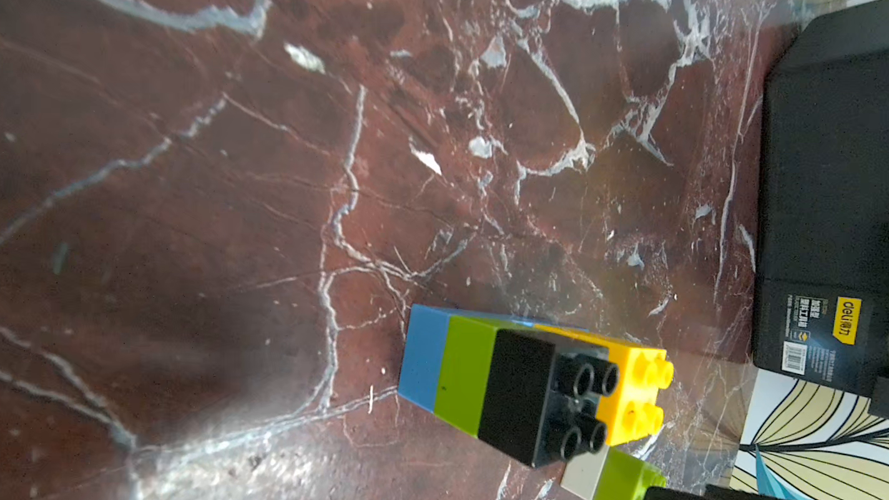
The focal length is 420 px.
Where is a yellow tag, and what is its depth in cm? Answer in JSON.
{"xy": [847, 319], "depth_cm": 41.0}
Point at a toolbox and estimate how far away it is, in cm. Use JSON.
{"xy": [864, 147], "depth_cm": 33.6}
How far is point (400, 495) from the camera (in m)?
0.16
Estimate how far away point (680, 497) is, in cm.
19.2
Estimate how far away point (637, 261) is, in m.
0.26
